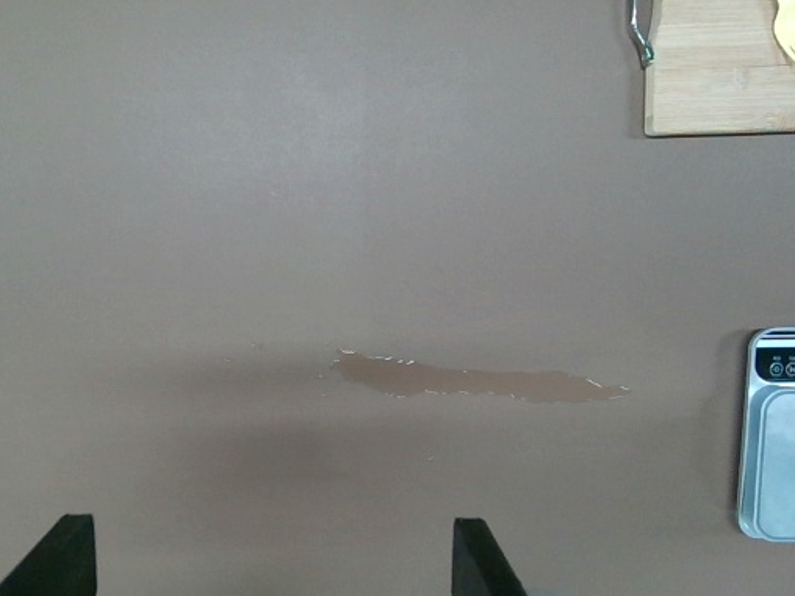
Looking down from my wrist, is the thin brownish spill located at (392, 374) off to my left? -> No.
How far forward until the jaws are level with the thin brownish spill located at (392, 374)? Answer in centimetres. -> Approximately 41.0 centimetres.
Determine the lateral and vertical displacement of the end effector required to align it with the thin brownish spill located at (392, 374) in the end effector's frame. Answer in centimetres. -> 8.3 centimetres right, then 4.2 centimetres down.
